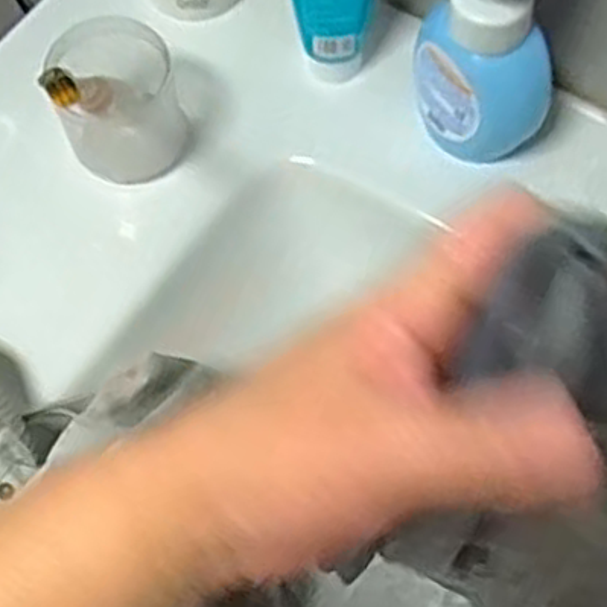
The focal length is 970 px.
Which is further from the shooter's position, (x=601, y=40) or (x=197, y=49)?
(x=197, y=49)

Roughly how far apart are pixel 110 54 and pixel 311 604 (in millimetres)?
368

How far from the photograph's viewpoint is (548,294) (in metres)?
0.241

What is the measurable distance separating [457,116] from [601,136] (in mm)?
144

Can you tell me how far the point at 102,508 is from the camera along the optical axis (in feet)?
0.846

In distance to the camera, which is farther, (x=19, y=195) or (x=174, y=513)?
(x=19, y=195)

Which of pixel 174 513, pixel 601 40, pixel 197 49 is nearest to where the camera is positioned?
pixel 174 513

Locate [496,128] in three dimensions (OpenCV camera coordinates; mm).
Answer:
(115, -103, 592)

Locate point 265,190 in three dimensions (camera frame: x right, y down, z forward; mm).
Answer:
(-24, -71, 635)

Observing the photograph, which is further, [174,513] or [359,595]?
[359,595]

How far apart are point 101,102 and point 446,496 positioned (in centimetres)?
40.1

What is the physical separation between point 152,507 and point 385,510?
0.216ft

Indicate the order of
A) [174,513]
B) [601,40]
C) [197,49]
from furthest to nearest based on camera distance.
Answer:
[197,49]
[601,40]
[174,513]

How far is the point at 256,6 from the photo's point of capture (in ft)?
2.298

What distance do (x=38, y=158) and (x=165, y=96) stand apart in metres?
0.091

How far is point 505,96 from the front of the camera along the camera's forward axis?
1.901 feet

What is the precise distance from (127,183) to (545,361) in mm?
442

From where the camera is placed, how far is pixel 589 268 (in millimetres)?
236

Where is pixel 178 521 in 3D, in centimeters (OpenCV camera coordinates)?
(-3.3, 5.7, 25.3)

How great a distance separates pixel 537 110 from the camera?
23.26 inches

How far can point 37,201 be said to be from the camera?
632mm

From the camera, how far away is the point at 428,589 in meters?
0.612

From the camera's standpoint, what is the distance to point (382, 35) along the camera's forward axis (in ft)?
2.227
